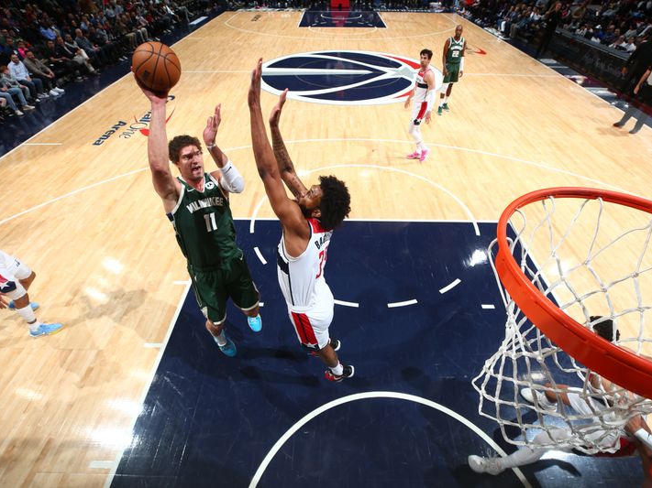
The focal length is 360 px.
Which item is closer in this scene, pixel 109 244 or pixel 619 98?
pixel 109 244

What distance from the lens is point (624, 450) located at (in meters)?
2.48

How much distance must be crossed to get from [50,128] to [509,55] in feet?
48.8

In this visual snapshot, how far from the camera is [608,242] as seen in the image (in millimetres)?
5104

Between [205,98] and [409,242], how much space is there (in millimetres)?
7273

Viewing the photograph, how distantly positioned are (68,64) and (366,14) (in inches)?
612

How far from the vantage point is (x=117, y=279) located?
451cm

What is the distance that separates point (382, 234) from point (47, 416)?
4.19 m

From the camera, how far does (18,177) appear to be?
6.43m

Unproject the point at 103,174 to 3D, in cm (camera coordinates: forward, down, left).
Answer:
(650, -126, 403)

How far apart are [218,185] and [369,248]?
8.19 feet

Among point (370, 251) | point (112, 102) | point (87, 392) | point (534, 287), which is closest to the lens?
point (534, 287)

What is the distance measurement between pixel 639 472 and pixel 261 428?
10.0 feet

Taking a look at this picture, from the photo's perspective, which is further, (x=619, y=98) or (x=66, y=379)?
(x=619, y=98)

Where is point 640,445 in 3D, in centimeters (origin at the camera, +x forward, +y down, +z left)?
(227, 125, -194)

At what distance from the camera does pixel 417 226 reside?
210 inches

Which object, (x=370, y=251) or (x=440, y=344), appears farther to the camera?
(x=370, y=251)

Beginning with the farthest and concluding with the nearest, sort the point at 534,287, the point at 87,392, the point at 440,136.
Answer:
the point at 440,136
the point at 87,392
the point at 534,287

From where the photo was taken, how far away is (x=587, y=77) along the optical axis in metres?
11.6

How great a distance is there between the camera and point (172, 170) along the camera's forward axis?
6442mm

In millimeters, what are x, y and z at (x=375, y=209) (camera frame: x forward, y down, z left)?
(5668, -544, -769)

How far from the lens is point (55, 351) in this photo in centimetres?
374

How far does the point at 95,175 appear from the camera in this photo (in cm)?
648
